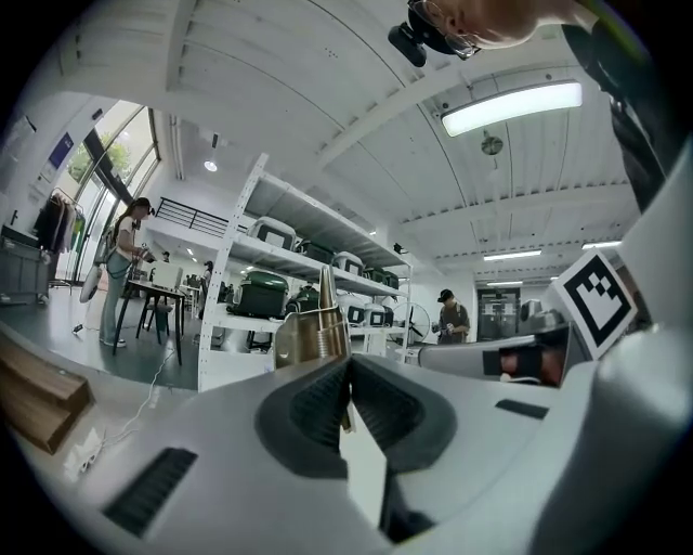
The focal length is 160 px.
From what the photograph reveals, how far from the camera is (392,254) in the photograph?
1.81 meters

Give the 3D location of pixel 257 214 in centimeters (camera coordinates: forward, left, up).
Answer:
(131.3, 81.3, 57.2)

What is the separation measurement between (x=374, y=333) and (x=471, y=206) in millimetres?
2470

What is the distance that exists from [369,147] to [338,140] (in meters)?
0.38

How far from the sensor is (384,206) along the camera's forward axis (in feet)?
8.62

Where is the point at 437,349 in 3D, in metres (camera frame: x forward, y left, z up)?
(0.133, -0.084, -0.067)

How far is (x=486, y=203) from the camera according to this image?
1929mm

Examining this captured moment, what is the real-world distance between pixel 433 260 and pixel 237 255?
180.88 inches

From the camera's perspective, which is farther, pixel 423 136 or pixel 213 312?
pixel 423 136

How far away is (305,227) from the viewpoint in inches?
58.25

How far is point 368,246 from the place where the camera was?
5.672 ft

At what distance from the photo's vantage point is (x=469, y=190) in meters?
1.83

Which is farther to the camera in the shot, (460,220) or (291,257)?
(460,220)

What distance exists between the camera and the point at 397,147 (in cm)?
150.5

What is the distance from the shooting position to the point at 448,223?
2.44 m

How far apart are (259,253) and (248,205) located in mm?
525

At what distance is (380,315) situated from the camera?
1.73 m

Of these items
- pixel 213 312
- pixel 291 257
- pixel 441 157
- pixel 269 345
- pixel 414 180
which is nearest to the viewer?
pixel 213 312

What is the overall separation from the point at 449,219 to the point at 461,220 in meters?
0.20

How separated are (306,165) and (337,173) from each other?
1.502 feet

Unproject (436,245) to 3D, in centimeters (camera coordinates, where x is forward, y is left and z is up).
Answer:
(368.7, -220.2, 78.3)

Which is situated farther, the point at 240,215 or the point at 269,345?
the point at 269,345

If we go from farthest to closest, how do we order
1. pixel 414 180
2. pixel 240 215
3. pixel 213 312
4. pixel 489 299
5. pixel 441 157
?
pixel 489 299 → pixel 414 180 → pixel 441 157 → pixel 240 215 → pixel 213 312
